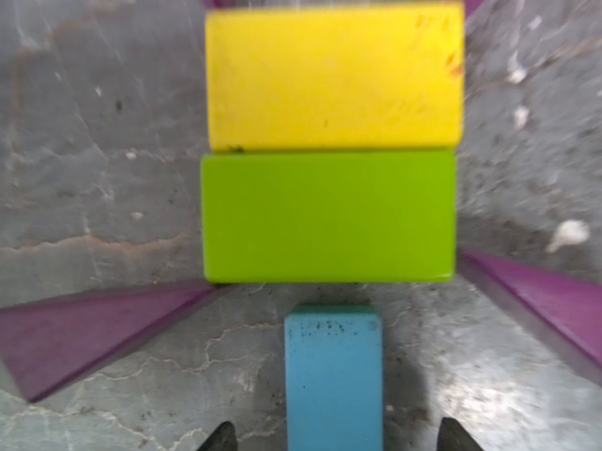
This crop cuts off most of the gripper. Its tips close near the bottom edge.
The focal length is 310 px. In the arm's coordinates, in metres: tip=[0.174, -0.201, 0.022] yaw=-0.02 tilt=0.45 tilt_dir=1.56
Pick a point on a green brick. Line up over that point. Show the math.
Green brick: pixel (326, 217)
Spot straight below the gripper: (337, 442)
Error right in the picture ≈ -0.002 m
Error up in the picture ≈ 0.061 m
Picture right, in the arm's axes = (cos(yaw), sin(yaw)) = (cos(-0.02), sin(-0.02)) = (1.000, -0.020)
Picture up, in the arm's axes = (-sin(yaw), cos(yaw)) = (0.020, 1.000)
Move = error right × picture right + error up × picture up = -0.002 × (1.000, -0.020) + 0.061 × (0.020, 1.000) = (-0.001, 0.061) m
Target = tip + move = (0.174, -0.201) + (-0.001, 0.061) = (0.173, -0.140) m
Distance to move = √((-0.001)² + 0.061²) = 0.061 m
Lined up before moving (within 0.02 m)? 0.061 ≥ 0.02, so no
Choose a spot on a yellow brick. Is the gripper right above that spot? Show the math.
Yellow brick: pixel (351, 76)
Spot straight below the gripper: (337, 442)
Error right in the picture ≈ 0.003 m
Error up in the picture ≈ 0.091 m
Picture right, in the arm's axes = (cos(yaw), sin(yaw)) = (cos(-0.02), sin(-0.02)) = (1.000, -0.020)
Picture up, in the arm's axes = (-sin(yaw), cos(yaw)) = (0.020, 1.000)
Move = error right × picture right + error up × picture up = 0.003 × (1.000, -0.020) + 0.091 × (0.020, 1.000) = (0.005, 0.091) m
Target = tip + move = (0.174, -0.201) + (0.005, 0.091) = (0.179, -0.110) m
Distance to move = √(0.005² + 0.091²) = 0.091 m
Lined up (within 0.02 m)? 0.091 ≥ 0.02, so no
